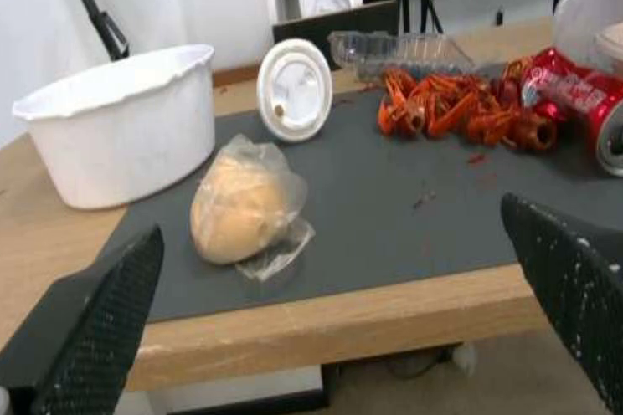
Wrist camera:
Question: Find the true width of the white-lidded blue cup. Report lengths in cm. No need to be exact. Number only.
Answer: 9

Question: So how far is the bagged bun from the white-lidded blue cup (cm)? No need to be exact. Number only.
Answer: 20

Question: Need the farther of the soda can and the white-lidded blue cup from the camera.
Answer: white-lidded blue cup

